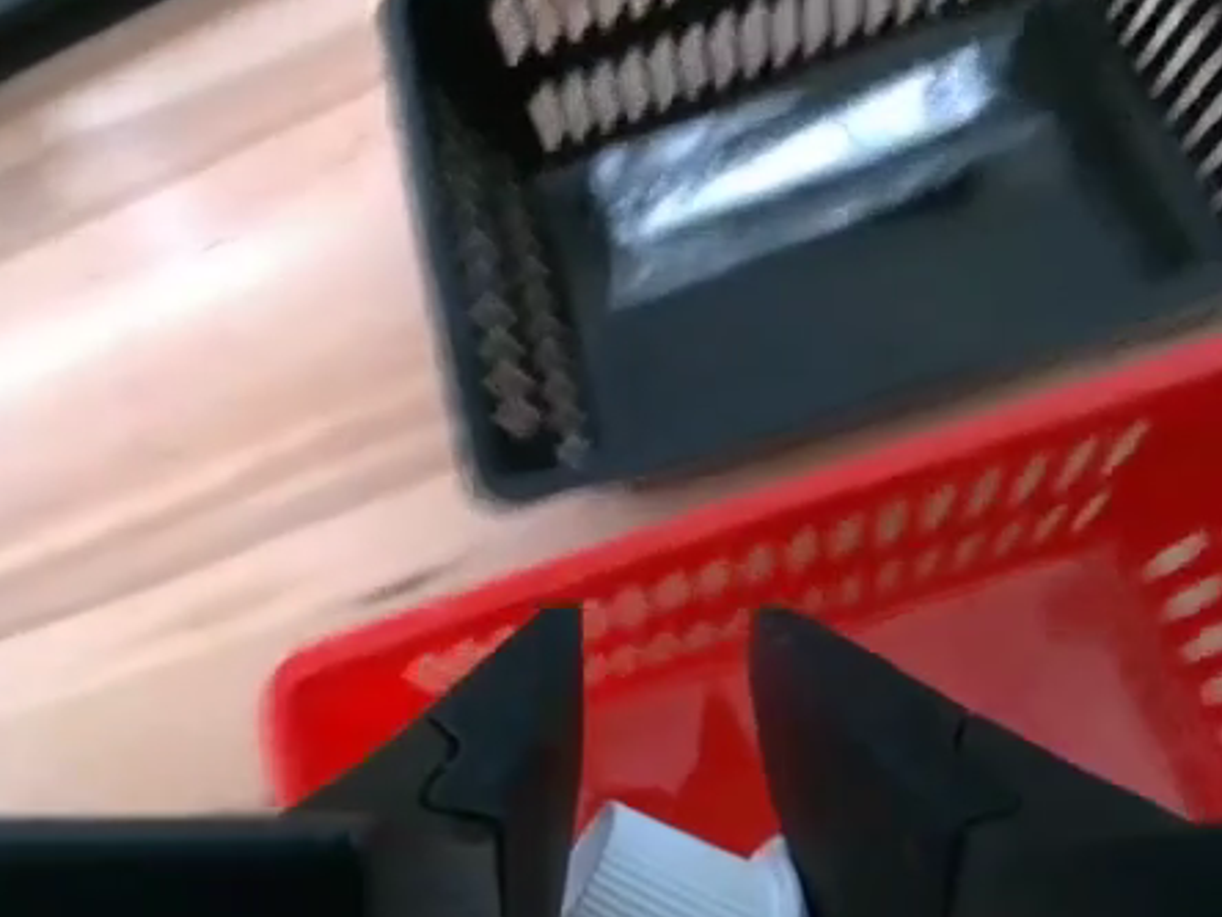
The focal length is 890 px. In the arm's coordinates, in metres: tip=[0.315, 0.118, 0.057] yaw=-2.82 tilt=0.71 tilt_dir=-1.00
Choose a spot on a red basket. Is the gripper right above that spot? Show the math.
Red basket: pixel (1135, 598)
Where the gripper would land: (717, 709)
Offset right in the picture ≈ 0.076 m
Offset up in the picture ≈ 0.017 m
Picture right, in the arm's axes = (cos(yaw), sin(yaw)) = (cos(-2.82), sin(-2.82)) = (-0.949, -0.316)
Picture up, in the arm's axes = (-sin(yaw), cos(yaw)) = (0.316, -0.949)
Move = offset right × picture right + offset up × picture up = 0.076 × (-0.949, -0.316) + 0.017 × (0.316, -0.949) = (-0.067, -0.040) m
Goal = tip + move = (0.315, 0.118) + (-0.067, -0.040) = (0.248, 0.078) m
Distance to move = √((-0.067)² + (-0.040)²) = 0.078 m
Lined up (within 0.02 m)? 0.078 ≥ 0.02, so no
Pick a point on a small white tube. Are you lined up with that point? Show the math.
Small white tube: pixel (653, 888)
Where the gripper would land: (717, 709)
Offset right in the picture ≈ 0.000 m
Offset up in the picture ≈ -0.026 m
Picture right, in the arm's axes = (cos(yaw), sin(yaw)) = (cos(-2.82), sin(-2.82)) = (-0.949, -0.316)
Picture up, in the arm's axes = (-sin(yaw), cos(yaw)) = (0.316, -0.949)
Move = offset right × picture right + offset up × picture up = 0.000 × (-0.949, -0.316) + (-0.026) × (0.316, -0.949) = (-0.008, 0.025) m
Goal = tip + move = (0.315, 0.118) + (-0.008, 0.025) = (0.307, 0.143) m
Distance to move = √((-0.008)² + 0.025²) = 0.026 m
Lined up (within 0.02 m)? 0.026 ≥ 0.02, so no
